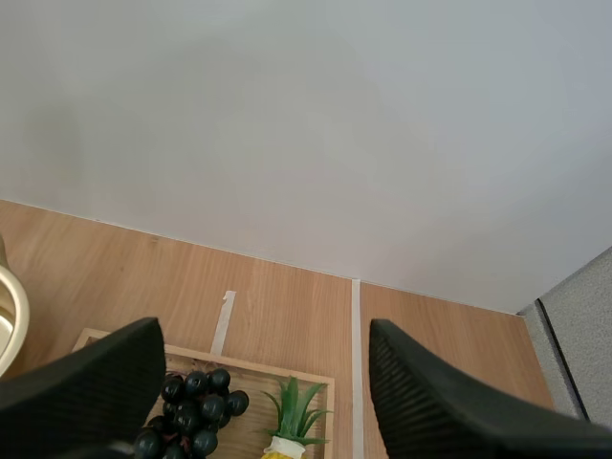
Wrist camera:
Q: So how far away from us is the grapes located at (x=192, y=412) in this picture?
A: Around 308 millimeters.
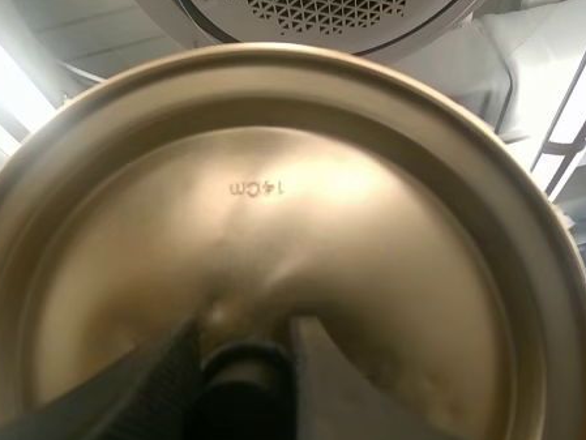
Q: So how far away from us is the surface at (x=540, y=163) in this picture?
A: Around 2145 millimeters.
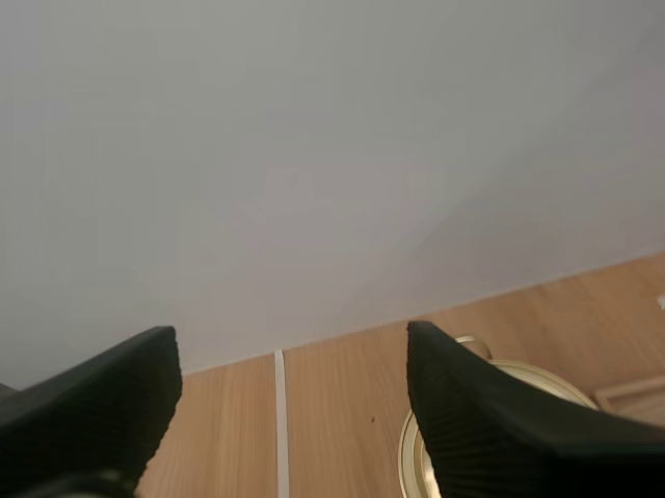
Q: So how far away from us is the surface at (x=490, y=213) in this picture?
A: Around 406 millimeters.
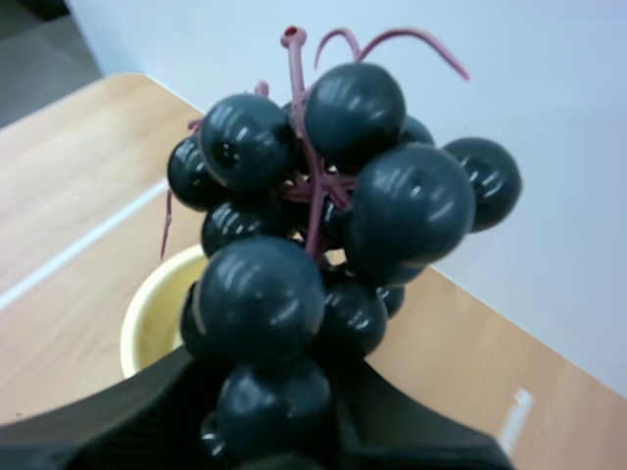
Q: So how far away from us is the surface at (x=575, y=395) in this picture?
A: Around 359 millimeters.
